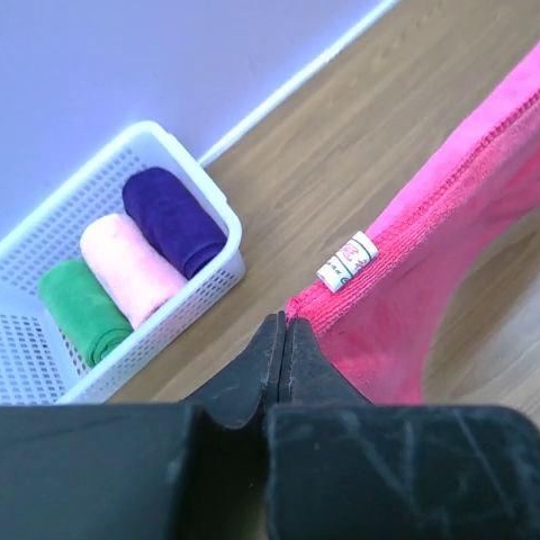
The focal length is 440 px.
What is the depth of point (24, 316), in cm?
60.9
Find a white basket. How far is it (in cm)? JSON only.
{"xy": [24, 362], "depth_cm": 55.0}
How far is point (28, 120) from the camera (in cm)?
48.7
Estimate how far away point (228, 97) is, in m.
0.61
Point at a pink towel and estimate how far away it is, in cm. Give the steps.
Pixel: (136, 276)
Edge pixels: (103, 285), (148, 245)
Apparent size = √((148 - 103)² + (285 - 245)²) = 60 px
Actual size ≈ 7.1 cm
Distance = focal length × actual size / apparent size = 440 × 7.1 / 60 = 52.1 cm
